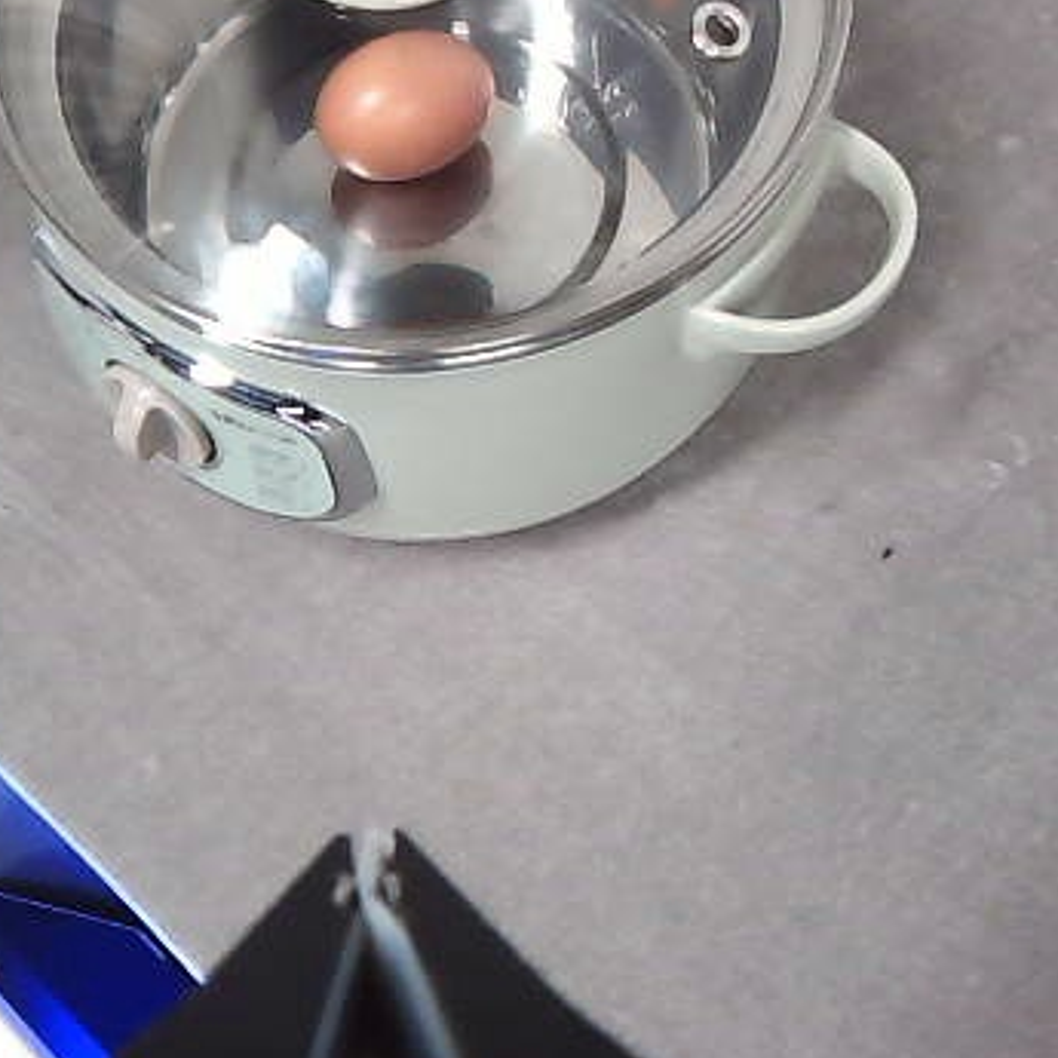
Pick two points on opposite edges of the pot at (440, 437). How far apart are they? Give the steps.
Real span ≈ 23.5 cm
Edges: (32, 207), (918, 207)
Span in the image = 918 − 32 = 886 px
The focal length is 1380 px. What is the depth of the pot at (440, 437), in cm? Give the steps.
Distance = focal length × real span ÷ span in the image = 1380 × 23.5 ÷ 886 = 36.6 cm
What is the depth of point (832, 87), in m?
0.358
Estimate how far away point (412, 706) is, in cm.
45.9
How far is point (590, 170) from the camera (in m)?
0.469
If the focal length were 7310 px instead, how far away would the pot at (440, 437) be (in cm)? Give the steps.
Distance = focal length × real span ÷ span in the image = 7310 × 23.5 ÷ 886 = 193.9 cm
